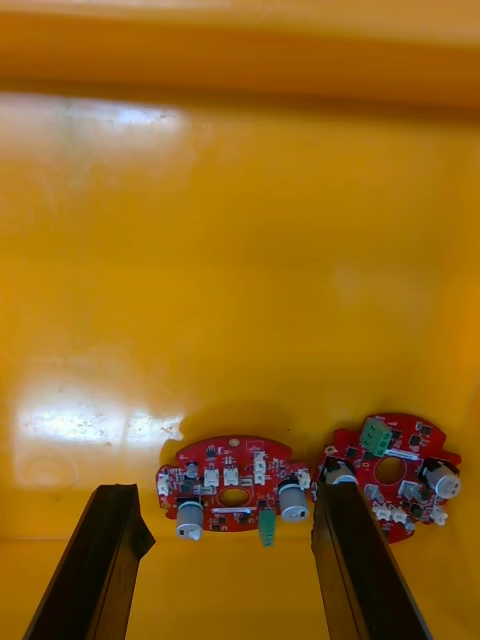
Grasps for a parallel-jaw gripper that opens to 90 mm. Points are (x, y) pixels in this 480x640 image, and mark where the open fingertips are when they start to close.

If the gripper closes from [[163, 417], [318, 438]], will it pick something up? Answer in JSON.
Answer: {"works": false, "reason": "slips"}

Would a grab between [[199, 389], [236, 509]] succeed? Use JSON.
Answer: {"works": false, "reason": "slips"}

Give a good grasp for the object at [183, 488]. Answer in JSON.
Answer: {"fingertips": [[145, 471], [294, 436]]}

